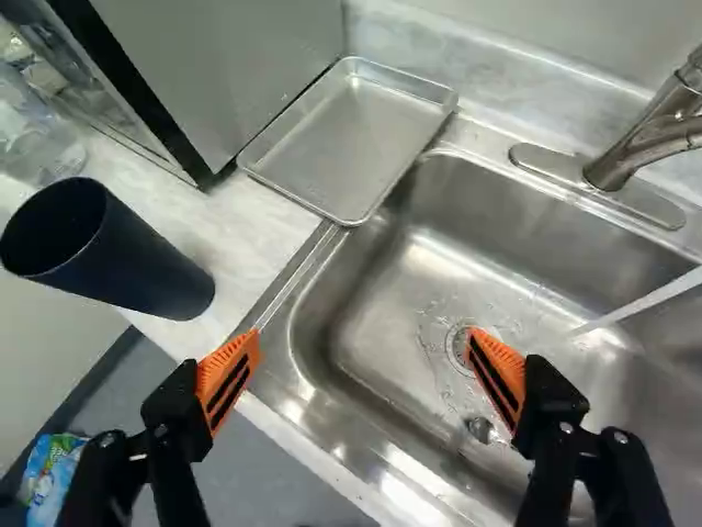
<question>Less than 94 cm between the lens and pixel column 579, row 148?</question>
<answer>yes</answer>
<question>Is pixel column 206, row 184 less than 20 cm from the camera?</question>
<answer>no</answer>
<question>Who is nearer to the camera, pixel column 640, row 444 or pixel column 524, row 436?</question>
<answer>pixel column 640, row 444</answer>
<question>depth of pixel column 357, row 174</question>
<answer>41.1 cm</answer>
